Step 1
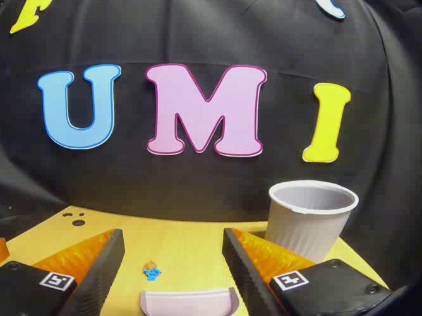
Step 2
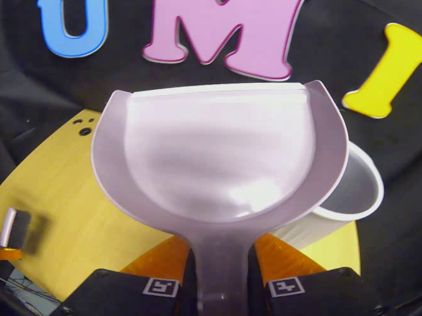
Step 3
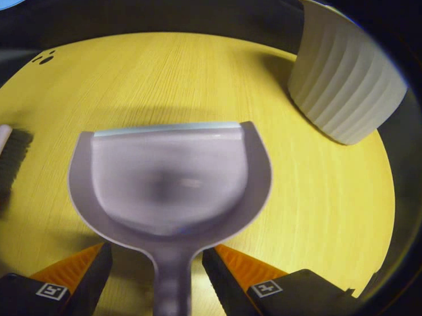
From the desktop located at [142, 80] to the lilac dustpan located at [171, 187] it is 8.6 inches.
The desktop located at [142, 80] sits 10.4 inches from the camera.
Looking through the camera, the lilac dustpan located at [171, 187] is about 6.4 inches away.
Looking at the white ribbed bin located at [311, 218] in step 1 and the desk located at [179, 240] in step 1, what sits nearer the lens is the white ribbed bin.
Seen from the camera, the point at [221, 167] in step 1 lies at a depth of 26.0 inches.
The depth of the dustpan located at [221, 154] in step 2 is 6.8 inches.
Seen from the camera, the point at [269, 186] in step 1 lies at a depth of 27.5 inches.
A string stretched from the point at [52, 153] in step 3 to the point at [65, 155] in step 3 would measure 1.0 inches.
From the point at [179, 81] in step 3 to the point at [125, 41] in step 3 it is 10.5 inches.
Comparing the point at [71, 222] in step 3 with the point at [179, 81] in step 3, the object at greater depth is the point at [179, 81] in step 3.
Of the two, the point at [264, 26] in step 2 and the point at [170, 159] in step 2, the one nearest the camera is the point at [170, 159] in step 2.
